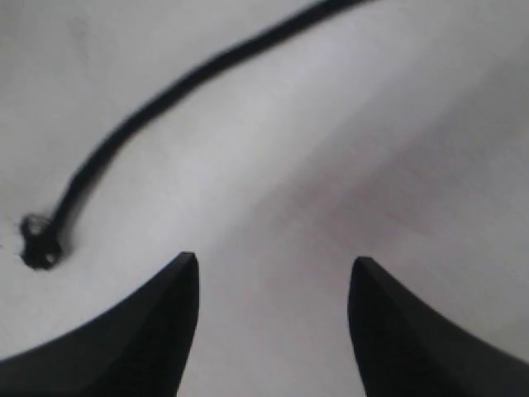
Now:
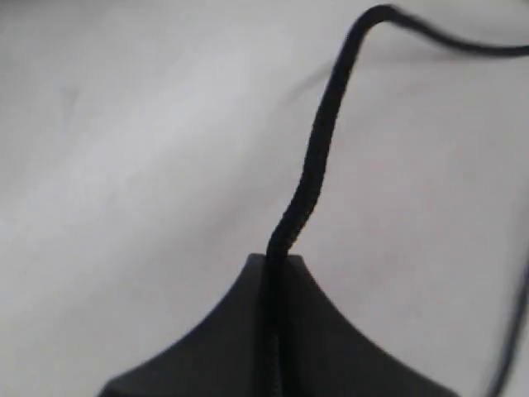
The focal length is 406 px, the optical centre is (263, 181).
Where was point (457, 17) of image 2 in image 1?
out of view
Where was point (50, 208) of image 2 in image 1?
[101, 197]
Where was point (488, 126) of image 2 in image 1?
out of view
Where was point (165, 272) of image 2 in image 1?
[245, 270]
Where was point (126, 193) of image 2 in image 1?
[182, 170]
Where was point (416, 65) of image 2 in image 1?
out of view
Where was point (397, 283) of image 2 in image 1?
out of view
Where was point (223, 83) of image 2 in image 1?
out of view
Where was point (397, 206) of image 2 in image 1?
out of view
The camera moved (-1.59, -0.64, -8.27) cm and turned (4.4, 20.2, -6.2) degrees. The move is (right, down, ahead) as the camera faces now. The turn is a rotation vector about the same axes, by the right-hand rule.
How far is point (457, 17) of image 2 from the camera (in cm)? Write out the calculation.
Match in image 1: out of view, so can't triangulate
Depth ≈ 25.0 cm
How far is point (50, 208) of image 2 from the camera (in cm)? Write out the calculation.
Match in image 1: (101, 197)
Lens distortion: small
Corrected for the turn = (101, 197) rotated by (-4.4, -20.2, 6.2) degrees = (-106, 205)
Parallax in x = -106 − 50 = -156 px
Pixels from centre = -106 − 263 = -369 px
Depth = (focal length × move right − pixels from centre × move ahead) / parallax = (406 × (-1.59) − (-369) × (-8.27)) / (-156) = (-645.54 − 3051.63) / (-156) = -3697.17 / (-156) = 23.7 cm
